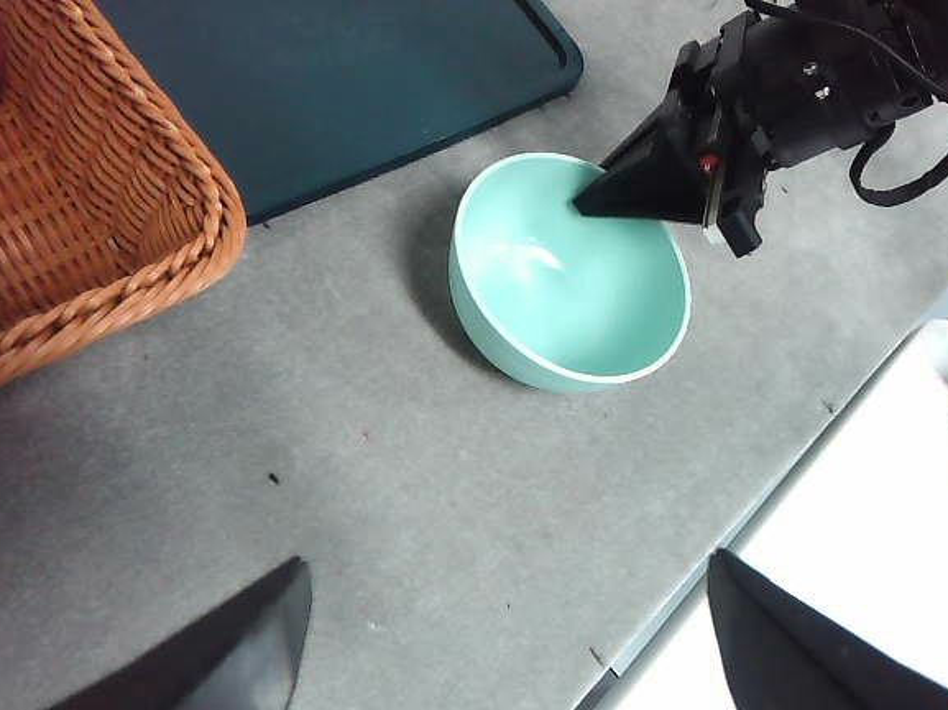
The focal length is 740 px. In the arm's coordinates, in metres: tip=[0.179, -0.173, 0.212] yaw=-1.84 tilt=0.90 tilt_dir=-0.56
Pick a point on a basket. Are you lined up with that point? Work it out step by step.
Basket: pixel (73, 232)
Spot straight below the gripper: (344, 704)
Error right in the picture ≈ -0.130 m
Error up in the picture ≈ 0.172 m
Picture right, in the arm's axes = (cos(yaw), sin(yaw)) = (cos(-1.84), sin(-1.84)) = (-0.266, -0.964)
Picture up, in the arm's axes = (-sin(yaw), cos(yaw)) = (0.964, -0.266)
Move = error right × picture right + error up × picture up = -0.130 × (-0.266, -0.964) + 0.172 × (0.964, -0.266) = (0.200, 0.080) m
New position = tip + move = (0.179, -0.173) + (0.200, 0.080) = (0.379, -0.093) m
Length of the move = √(0.200² + 0.080²) = 0.215 m
Lined up (within 0.02 m)? 0.215 ≥ 0.02, so no
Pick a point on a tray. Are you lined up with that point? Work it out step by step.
Tray: pixel (335, 82)
Spot straight below the gripper: (344, 704)
Error right in the picture ≈ -0.038 m
Error up in the picture ≈ 0.300 m
Picture right, in the arm's axes = (cos(yaw), sin(yaw)) = (cos(-1.84), sin(-1.84)) = (-0.266, -0.964)
Picture up, in the arm's axes = (-sin(yaw), cos(yaw)) = (0.964, -0.266)
Move = error right × picture right + error up × picture up = -0.038 × (-0.266, -0.964) + 0.300 × (0.964, -0.266) = (0.299, -0.043) m
New position = tip + move = (0.179, -0.173) + (0.299, -0.043) = (0.478, -0.216) m
Length of the move = √(0.299² + (-0.043)²) = 0.302 m
Lined up (within 0.02 m)? 0.302 ≥ 0.02, so no
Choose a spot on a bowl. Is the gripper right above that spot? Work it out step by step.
Bowl: pixel (559, 280)
Spot straight below the gripper: (344, 704)
Error right in the picture ≈ 0.092 m
Error up in the picture ≈ 0.213 m
Picture right, in the arm's axes = (cos(yaw), sin(yaw)) = (cos(-1.84), sin(-1.84)) = (-0.266, -0.964)
Picture up, in the arm's axes = (-sin(yaw), cos(yaw)) = (0.964, -0.266)
Move = error right × picture right + error up × picture up = 0.092 × (-0.266, -0.964) + 0.213 × (0.964, -0.266) = (0.181, -0.145) m
New position = tip + move = (0.179, -0.173) + (0.181, -0.145) = (0.360, -0.318) m
Length of the move = √(0.181² + (-0.145)²) = 0.232 m
Lined up (within 0.02 m)? 0.232 ≥ 0.02, so no
